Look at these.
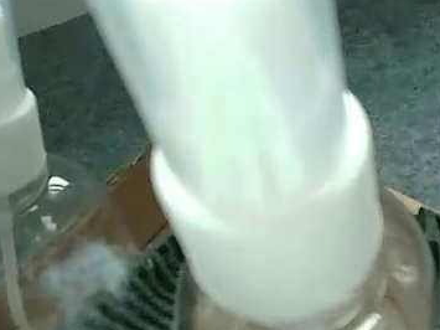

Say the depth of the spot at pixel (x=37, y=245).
Around 14.9 cm.

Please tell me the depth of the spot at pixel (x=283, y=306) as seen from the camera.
Around 9.6 cm.

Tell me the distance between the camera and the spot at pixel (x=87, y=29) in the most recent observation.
Around 34.8 cm.

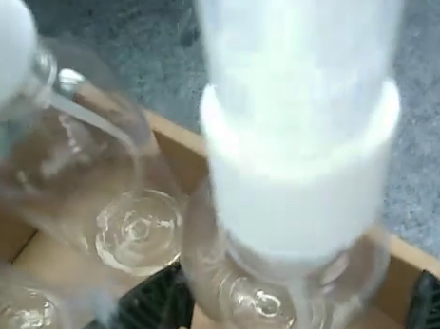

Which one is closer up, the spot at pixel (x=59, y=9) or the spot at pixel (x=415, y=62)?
The spot at pixel (x=415, y=62).

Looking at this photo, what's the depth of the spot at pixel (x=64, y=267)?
Around 17.1 cm.

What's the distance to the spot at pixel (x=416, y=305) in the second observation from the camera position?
Around 10.7 cm.

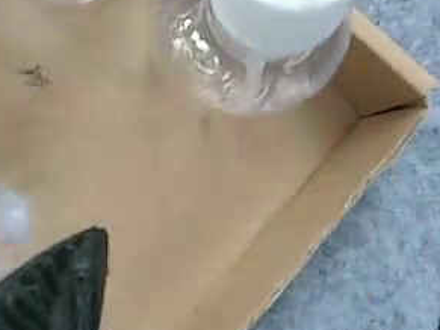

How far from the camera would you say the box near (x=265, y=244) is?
Around 21.6 cm.

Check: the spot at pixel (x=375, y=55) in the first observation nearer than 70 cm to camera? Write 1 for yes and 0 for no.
1

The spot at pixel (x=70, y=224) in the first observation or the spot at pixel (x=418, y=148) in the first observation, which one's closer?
The spot at pixel (x=70, y=224) in the first observation.

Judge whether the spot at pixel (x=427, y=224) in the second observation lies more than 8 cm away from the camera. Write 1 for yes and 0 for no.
1

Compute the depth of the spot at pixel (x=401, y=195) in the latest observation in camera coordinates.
Around 23.2 cm.

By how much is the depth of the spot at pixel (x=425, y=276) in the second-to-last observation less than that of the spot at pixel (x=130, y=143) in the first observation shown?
17.1 cm.

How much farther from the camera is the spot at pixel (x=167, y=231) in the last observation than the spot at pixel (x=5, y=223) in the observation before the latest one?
6.1 cm.

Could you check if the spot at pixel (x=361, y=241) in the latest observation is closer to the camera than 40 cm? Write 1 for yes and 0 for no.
1

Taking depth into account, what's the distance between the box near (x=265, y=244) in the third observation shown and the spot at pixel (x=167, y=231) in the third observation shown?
Around 3.2 cm.

